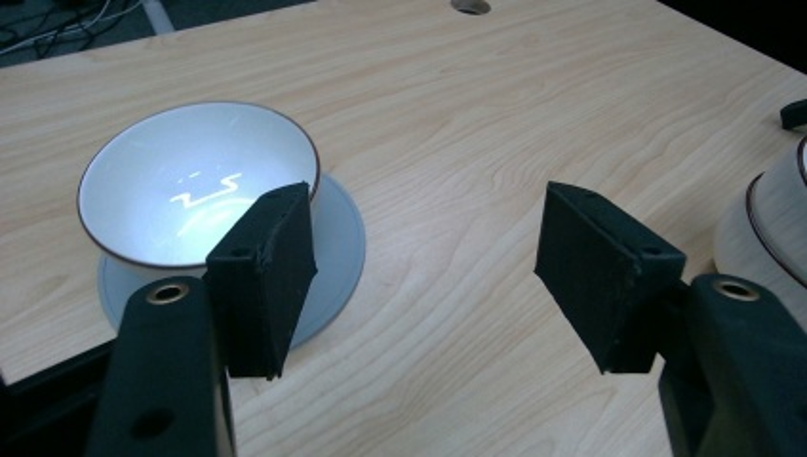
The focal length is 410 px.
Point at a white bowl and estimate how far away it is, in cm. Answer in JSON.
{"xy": [179, 174], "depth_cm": 21.6}
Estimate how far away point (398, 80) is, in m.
0.386
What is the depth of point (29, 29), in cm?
140.6
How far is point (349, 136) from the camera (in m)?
0.333
